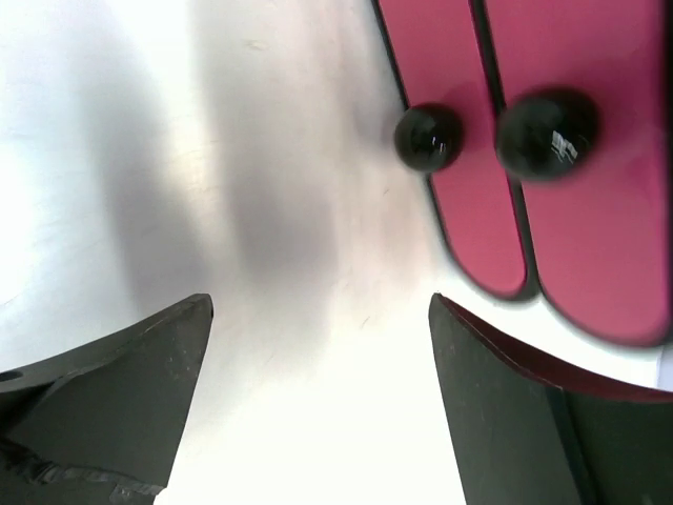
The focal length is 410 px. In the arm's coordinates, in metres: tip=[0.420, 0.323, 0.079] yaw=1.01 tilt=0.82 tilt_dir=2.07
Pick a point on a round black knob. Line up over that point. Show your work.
Round black knob: pixel (548, 132)
Going straight down, the gripper lands at: (270, 273)
Offset right in the image ≈ 0.045 m
Offset up in the image ≈ 0.058 m
Image right, in the arm's axes = (cos(yaw), sin(yaw)) = (cos(1.01), sin(1.01)) = (0.532, 0.847)
Image up, in the arm's axes = (-sin(yaw), cos(yaw)) = (-0.847, 0.532)
Move = offset right · image right + offset up · image up = 0.045 · (0.532, 0.847) + 0.058 · (-0.847, 0.532) = (-0.025, 0.069) m
Target = tip + move = (0.420, 0.323) + (-0.025, 0.069) = (0.395, 0.392) m
Length of the move = √((-0.025)² + 0.069²) = 0.073 m
Lined up to begin with (within 0.02 m)? 0.073 ≥ 0.02, so no
